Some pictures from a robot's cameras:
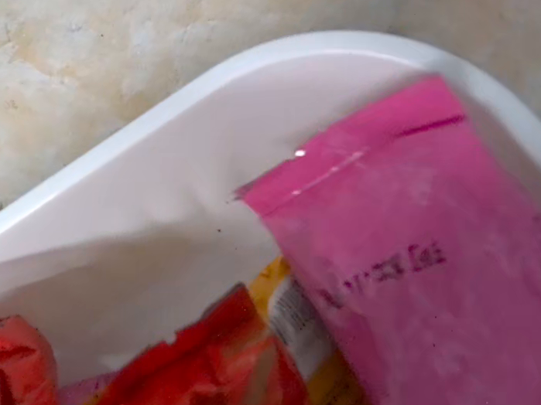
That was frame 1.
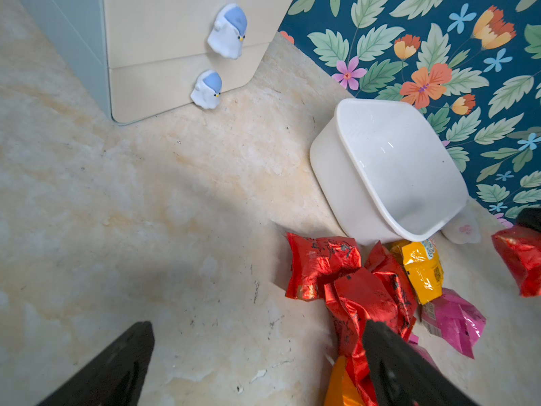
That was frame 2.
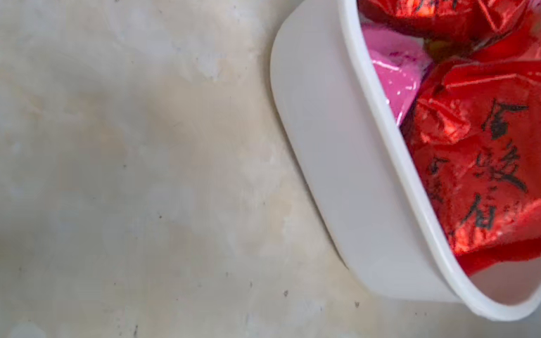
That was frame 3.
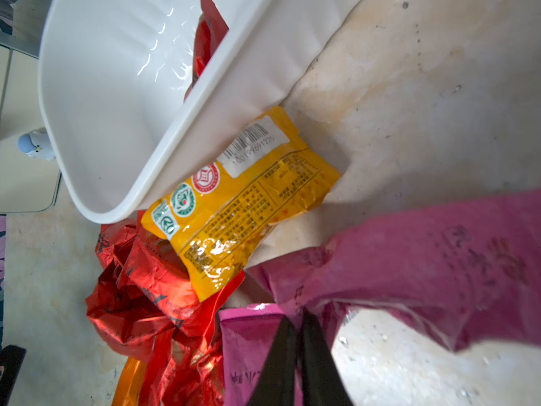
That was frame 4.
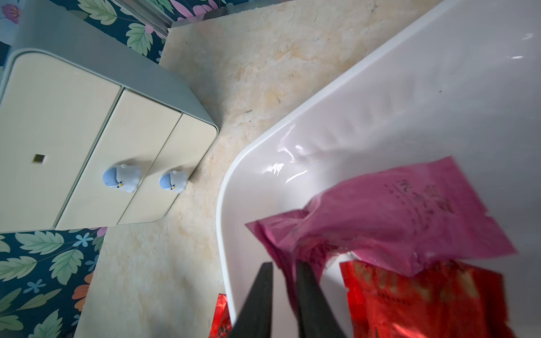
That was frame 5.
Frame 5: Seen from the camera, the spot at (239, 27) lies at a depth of 27.3 cm.
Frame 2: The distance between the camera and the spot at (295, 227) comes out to 23.9 cm.
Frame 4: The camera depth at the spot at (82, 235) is 28.9 cm.
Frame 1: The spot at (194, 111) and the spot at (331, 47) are 3.4 cm apart.
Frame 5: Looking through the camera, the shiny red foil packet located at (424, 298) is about 9.7 cm away.
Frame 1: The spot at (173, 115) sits 12.7 cm from the camera.
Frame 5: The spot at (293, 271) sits 8.6 cm from the camera.
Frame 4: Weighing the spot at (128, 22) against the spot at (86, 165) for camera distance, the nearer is the spot at (86, 165).
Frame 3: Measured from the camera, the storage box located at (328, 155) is 20.4 cm away.
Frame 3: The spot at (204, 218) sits 19.3 cm from the camera.
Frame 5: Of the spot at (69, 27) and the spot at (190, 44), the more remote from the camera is the spot at (190, 44).
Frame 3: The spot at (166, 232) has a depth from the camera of 18.1 cm.
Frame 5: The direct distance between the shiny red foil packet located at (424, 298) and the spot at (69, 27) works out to 33.2 cm.
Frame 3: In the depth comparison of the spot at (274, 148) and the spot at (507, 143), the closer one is the spot at (507, 143).
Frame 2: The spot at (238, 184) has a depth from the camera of 22.4 cm.
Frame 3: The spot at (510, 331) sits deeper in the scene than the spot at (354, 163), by 11.9 cm.
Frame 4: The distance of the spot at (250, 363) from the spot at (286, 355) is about 6.8 cm.
